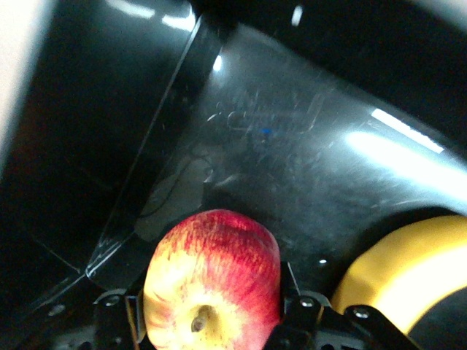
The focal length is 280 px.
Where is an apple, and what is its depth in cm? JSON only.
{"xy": [213, 277], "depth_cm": 12.0}
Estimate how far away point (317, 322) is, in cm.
10.2
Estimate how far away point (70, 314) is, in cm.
10.6
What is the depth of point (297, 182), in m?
0.186
